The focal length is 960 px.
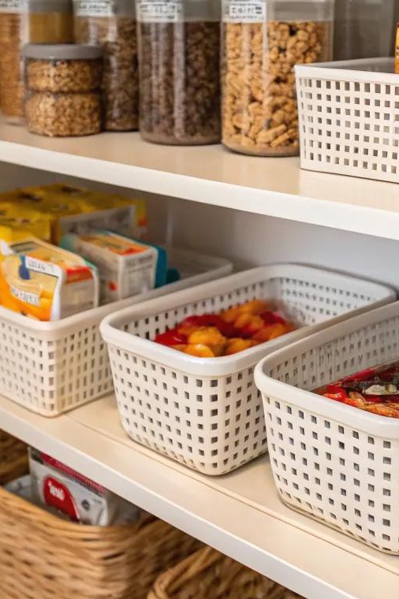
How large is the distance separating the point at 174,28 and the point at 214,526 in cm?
64

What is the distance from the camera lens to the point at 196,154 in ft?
4.06

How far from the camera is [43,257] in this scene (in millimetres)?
1399

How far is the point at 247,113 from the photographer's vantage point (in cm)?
116

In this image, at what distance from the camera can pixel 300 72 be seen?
1046mm

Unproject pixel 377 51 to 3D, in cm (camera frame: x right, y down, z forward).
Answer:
(24, -33, 126)

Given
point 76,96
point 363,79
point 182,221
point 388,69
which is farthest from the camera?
point 182,221

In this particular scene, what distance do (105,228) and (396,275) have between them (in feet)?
1.61

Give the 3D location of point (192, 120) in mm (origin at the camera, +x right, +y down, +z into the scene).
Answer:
(-10, -244, 1287)

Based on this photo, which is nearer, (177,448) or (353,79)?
(353,79)

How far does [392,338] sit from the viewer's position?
132 cm

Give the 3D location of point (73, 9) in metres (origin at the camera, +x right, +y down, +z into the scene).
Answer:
(-0.20, -0.46, 1.50)

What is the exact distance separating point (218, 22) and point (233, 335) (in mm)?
433

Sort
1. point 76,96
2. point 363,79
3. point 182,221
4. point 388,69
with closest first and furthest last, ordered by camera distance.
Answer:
point 363,79 < point 388,69 < point 76,96 < point 182,221

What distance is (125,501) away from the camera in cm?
147

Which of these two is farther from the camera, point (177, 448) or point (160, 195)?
point (160, 195)

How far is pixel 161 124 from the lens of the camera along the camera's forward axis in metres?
1.31

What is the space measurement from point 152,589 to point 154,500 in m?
0.19

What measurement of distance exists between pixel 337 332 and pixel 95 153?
397 millimetres

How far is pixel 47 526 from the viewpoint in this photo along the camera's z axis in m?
1.41

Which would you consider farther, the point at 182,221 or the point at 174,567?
the point at 182,221

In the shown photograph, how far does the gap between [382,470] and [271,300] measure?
582 millimetres

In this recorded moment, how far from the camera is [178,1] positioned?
126 centimetres
